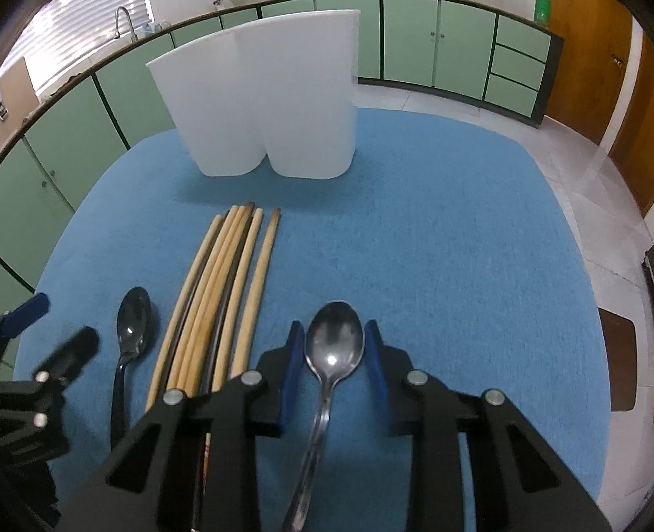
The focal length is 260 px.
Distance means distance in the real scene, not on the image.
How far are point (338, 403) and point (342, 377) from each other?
0.014m

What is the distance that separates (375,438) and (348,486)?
0.028m

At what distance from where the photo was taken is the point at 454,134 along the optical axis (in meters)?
0.231

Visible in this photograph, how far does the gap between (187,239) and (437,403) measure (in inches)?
7.54

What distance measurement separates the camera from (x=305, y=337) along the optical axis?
4.99 inches

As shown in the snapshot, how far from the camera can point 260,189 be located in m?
0.201

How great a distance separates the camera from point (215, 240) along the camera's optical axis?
173mm

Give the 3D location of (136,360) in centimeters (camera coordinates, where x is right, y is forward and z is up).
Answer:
(-12.6, 13.1, -6.2)

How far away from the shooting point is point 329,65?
13.2 cm

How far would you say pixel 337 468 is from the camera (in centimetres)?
9.6

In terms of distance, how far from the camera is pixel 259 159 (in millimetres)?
217

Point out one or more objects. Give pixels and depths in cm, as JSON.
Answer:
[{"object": "steel spoon", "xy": [332, 345], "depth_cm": 12.1}]

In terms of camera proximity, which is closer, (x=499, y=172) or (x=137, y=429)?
(x=137, y=429)

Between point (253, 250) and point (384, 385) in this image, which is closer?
point (384, 385)

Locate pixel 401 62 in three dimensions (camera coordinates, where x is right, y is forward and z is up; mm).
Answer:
(511, 1370, 1422)

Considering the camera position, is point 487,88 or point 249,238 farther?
point 487,88

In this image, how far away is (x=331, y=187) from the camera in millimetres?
194
